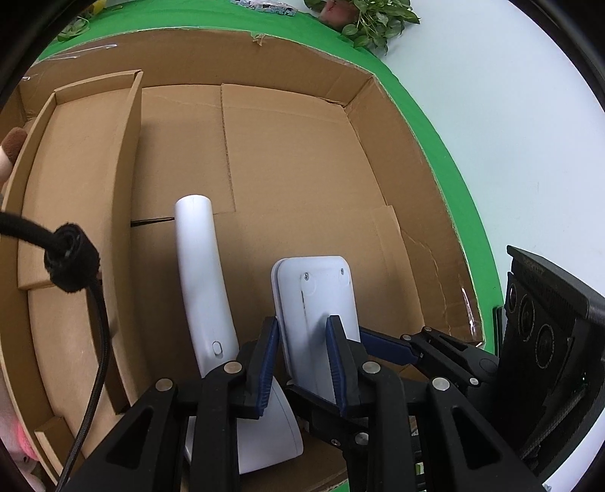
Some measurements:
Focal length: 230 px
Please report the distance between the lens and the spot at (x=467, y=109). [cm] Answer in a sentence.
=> The spot at (x=467, y=109) sits 44.8 cm from the camera.
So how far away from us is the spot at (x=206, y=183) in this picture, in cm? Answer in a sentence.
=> The spot at (x=206, y=183) has a depth from the camera of 17.7 cm.
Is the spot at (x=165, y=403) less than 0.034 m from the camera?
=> no
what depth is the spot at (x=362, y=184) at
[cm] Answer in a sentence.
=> Measured from the camera, the spot at (x=362, y=184) is 26.0 cm away.
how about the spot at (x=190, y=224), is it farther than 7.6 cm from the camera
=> yes
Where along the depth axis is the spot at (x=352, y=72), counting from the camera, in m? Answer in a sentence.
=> The z-distance from the camera to the spot at (x=352, y=72) is 0.234 m.
